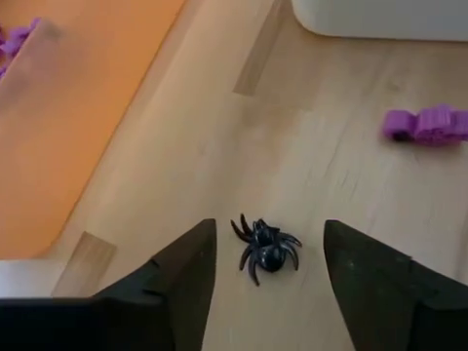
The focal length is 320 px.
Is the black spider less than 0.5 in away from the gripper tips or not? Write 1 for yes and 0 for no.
0
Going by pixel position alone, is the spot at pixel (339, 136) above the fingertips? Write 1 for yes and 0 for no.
1.
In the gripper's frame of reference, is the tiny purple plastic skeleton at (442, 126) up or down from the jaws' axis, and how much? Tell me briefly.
Moving 1.3 in up aligns it.
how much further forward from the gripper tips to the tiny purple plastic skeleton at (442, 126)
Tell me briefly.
About 1.1 in, forward only.
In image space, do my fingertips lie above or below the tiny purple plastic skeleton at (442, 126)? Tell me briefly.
In the frame, the fingertips are below the tiny purple plastic skeleton at (442, 126).
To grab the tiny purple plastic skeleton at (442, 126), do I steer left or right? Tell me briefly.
right
